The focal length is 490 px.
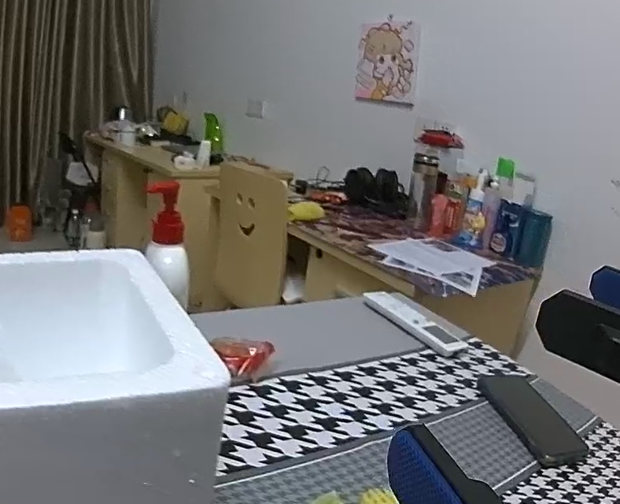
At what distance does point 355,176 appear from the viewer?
1.55 meters

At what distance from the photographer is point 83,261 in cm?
29.8

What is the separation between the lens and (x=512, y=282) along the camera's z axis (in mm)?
1074

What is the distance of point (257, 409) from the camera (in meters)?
0.44

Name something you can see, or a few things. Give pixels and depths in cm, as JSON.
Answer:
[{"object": "white foam box", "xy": [26, 417], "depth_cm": 14.7}, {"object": "black phone", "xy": [529, 429], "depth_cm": 45.9}]

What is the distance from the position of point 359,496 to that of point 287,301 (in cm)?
94.0

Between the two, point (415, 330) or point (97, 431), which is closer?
point (97, 431)

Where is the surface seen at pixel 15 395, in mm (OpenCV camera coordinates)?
(-107, 53, 149)

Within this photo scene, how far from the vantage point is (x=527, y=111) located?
1.27 m

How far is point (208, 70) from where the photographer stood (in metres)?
2.82

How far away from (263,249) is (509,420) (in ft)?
3.03

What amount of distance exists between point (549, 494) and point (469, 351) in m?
0.29

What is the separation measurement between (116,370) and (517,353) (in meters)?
1.30

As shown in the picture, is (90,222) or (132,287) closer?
(132,287)

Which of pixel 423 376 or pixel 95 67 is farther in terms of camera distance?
pixel 95 67

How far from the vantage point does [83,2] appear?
313.7 cm

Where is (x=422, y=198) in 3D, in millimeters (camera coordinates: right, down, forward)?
(337, -156, 1402)

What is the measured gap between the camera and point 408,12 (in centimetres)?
156.2
